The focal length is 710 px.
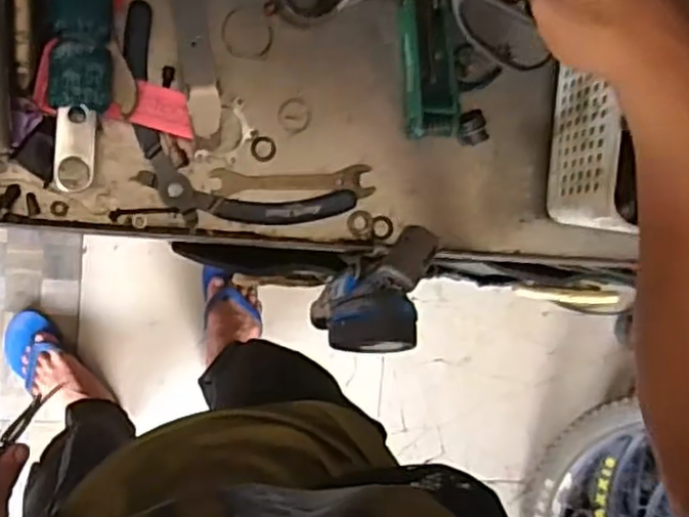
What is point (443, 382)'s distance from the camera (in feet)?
4.907

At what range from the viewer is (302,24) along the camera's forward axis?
0.514 meters

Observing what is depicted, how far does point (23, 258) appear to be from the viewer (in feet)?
3.947

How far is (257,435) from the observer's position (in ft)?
1.704

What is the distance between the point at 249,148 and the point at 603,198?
0.236 m

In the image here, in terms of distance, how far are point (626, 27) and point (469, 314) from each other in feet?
3.661

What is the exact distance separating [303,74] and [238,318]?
816 millimetres

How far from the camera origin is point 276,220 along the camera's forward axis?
20.10 inches

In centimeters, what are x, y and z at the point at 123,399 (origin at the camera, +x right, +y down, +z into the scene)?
(-41.1, 26.1, 126.8)

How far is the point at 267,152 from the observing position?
1.678 feet

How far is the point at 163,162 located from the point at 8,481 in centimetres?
27.0

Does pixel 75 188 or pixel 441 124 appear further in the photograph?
pixel 441 124

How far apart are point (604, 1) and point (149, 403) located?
3.574ft

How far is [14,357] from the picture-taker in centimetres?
120.5

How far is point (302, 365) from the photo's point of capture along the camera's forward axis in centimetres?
85.3

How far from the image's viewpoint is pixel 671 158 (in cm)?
39.4

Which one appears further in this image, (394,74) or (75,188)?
(394,74)

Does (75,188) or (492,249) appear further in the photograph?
(492,249)

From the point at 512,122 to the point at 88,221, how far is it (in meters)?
0.334

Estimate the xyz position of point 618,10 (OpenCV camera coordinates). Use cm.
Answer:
(13.5, -12.5, 38.9)

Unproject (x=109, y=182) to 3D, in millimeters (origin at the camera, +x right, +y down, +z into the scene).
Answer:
(-166, -53, 482)
